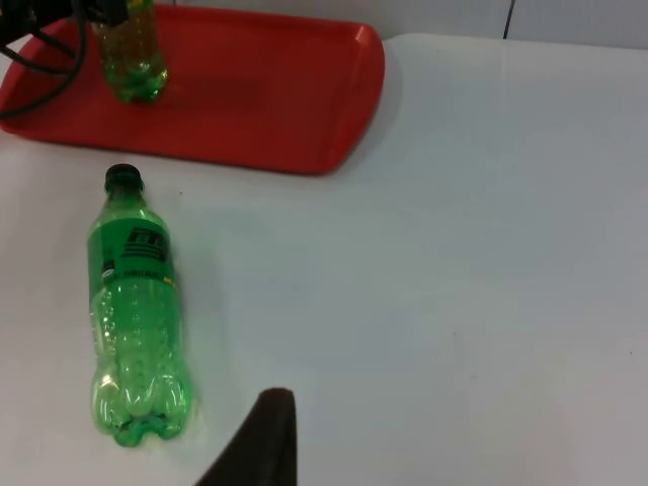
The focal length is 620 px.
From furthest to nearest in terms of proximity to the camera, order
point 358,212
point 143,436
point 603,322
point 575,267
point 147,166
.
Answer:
1. point 147,166
2. point 358,212
3. point 575,267
4. point 603,322
5. point 143,436

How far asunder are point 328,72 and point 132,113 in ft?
0.70

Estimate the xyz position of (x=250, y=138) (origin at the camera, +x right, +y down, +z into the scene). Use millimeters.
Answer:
(-71, -120, 605)

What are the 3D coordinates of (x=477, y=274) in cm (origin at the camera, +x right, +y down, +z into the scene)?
(12.5, 1.1, 49.9)

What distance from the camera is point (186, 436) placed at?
0.41m

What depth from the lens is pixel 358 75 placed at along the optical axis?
66.6 centimetres

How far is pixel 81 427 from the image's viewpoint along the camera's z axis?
0.42 metres

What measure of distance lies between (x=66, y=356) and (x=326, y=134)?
0.31m

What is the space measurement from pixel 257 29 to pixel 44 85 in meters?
0.24

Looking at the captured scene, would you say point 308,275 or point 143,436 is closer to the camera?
point 143,436

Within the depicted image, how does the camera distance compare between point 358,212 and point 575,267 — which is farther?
point 358,212

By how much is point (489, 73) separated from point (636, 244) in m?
0.26

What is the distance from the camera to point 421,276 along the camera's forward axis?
0.50 metres

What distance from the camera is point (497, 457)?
0.40 m

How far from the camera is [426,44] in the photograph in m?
0.72

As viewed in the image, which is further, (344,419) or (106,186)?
(106,186)

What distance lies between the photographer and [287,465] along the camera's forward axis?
89 millimetres

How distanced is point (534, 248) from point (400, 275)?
0.383 feet

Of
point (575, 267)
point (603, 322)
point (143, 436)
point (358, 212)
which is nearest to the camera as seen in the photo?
point (143, 436)

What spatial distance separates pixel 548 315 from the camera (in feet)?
1.55

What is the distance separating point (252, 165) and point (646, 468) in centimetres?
39.5

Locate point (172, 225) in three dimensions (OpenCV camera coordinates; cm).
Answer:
(-13.0, -3.1, 53.7)

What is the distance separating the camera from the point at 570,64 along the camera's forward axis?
2.252 ft
